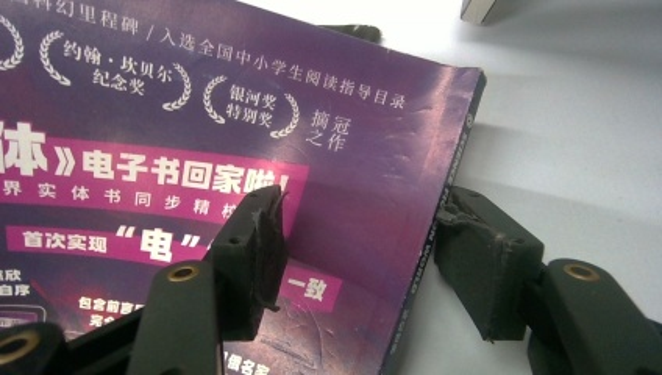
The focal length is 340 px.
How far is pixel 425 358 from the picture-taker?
3.76 inches

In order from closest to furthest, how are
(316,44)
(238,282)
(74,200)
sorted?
1. (238,282)
2. (316,44)
3. (74,200)

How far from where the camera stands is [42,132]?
0.337ft

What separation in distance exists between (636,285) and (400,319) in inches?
2.21

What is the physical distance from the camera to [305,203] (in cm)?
9.7

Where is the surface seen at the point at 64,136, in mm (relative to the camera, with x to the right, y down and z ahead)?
(-81, -16, 102)

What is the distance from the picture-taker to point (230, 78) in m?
0.10

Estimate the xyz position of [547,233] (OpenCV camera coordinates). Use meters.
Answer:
(0.059, 0.012, 0.092)

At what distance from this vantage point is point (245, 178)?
0.334 ft

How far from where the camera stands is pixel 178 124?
0.10 metres

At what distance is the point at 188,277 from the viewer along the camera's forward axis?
6.6cm

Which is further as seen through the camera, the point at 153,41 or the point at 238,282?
the point at 153,41

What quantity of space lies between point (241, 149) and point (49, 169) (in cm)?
7.2

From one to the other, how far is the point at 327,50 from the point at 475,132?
5.6cm

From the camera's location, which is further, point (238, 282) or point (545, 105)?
point (545, 105)

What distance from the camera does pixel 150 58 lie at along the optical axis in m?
0.10

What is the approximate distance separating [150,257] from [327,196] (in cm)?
6.2

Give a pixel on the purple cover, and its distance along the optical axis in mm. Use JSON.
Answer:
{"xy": [234, 100], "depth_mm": 97}
